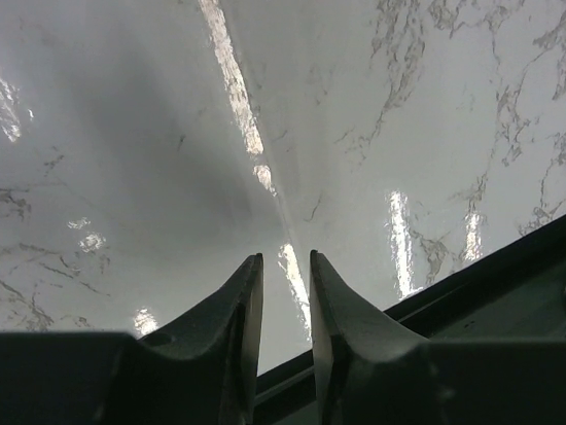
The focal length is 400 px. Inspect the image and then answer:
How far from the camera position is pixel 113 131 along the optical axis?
0.123 m

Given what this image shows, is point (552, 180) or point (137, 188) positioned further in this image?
point (552, 180)

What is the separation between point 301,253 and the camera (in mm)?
174

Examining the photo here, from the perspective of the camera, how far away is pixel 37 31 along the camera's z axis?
0.105 m

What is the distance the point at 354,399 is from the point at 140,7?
0.365 ft

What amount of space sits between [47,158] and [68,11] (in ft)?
0.136

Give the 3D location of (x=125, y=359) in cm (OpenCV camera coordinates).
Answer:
(-1.5, 1.4, 3.8)

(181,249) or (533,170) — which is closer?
(181,249)

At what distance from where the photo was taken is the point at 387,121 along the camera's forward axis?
6.30 inches

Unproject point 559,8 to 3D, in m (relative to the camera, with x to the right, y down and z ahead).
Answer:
(0.117, -0.086, 0.167)

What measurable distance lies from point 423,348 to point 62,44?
0.383 feet

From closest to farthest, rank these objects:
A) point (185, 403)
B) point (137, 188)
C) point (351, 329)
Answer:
point (185, 403) < point (351, 329) < point (137, 188)

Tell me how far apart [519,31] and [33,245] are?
0.201 metres

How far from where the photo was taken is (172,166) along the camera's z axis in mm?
135

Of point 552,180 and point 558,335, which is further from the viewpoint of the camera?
point 558,335

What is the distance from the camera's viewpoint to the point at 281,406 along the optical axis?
22.1 cm

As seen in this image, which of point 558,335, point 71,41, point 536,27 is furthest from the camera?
point 558,335

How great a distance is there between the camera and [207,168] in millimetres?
140

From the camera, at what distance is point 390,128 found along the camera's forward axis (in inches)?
6.38

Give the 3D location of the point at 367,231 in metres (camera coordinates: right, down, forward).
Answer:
(0.039, 0.008, 0.183)

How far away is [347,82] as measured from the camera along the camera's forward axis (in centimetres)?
14.6

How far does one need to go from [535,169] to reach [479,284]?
0.256 feet
